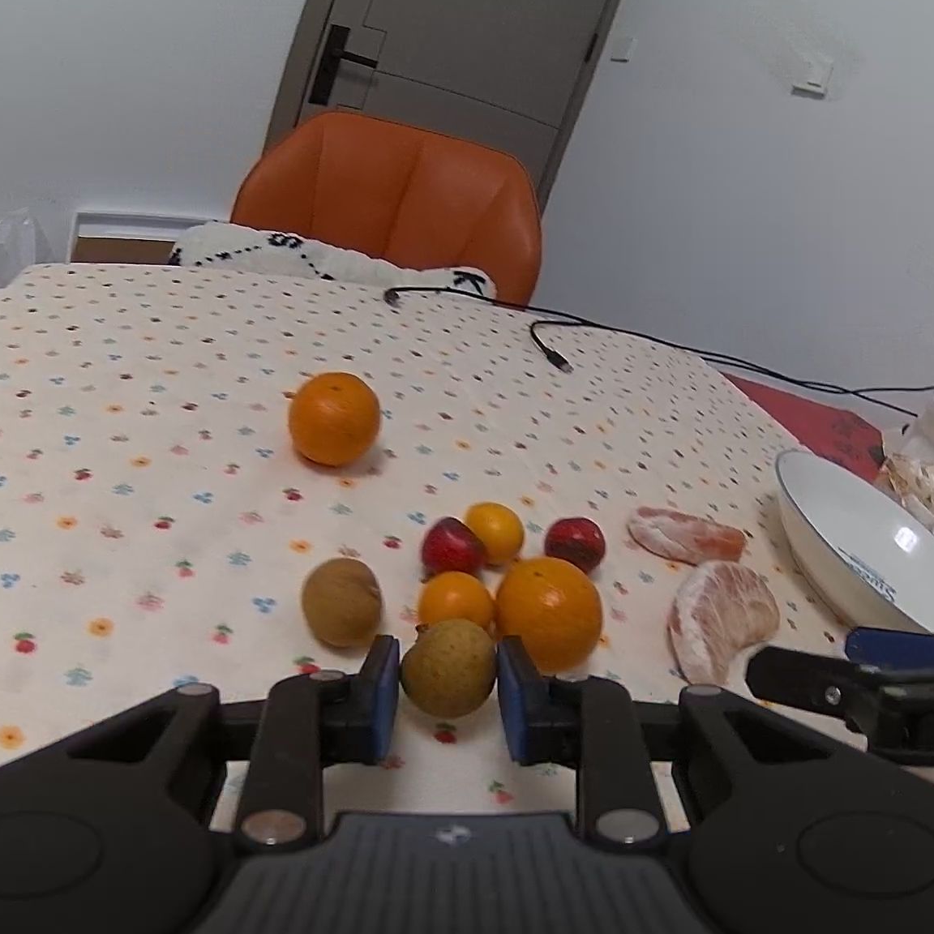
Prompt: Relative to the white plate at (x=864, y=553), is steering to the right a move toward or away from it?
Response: Toward

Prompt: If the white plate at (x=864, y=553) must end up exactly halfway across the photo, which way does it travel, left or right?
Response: Left

